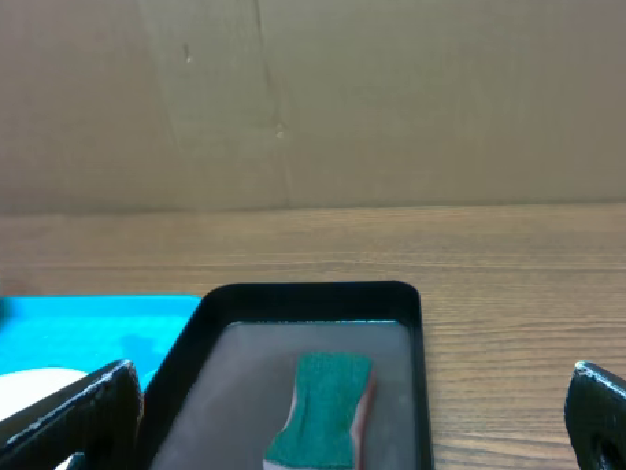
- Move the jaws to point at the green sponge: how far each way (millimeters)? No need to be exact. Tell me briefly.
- It needs 21mm to the left and 158mm down.
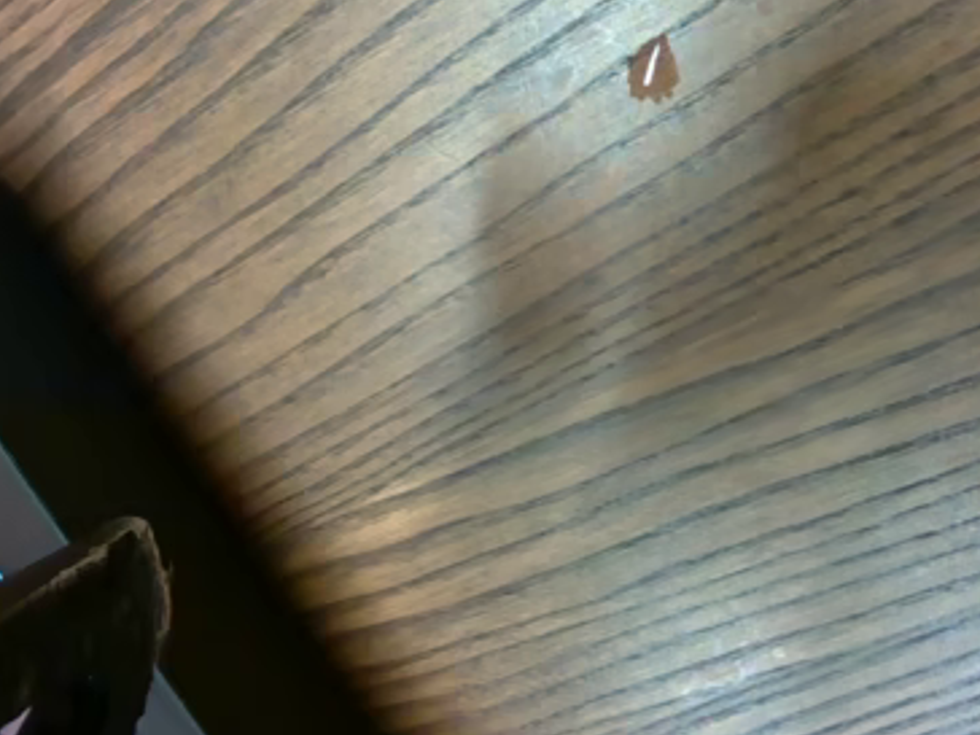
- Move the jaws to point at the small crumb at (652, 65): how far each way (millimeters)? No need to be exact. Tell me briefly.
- It needs 13mm to the right and 36mm up.
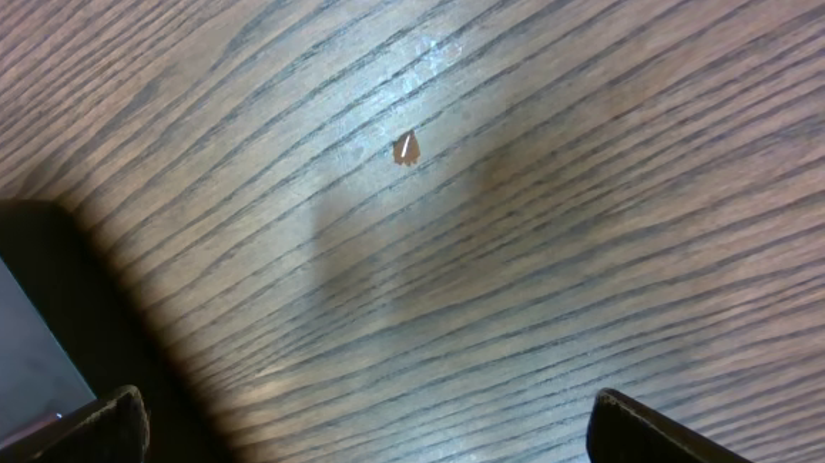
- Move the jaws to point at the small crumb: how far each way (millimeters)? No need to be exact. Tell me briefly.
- It needs 13mm to the right and 36mm up.
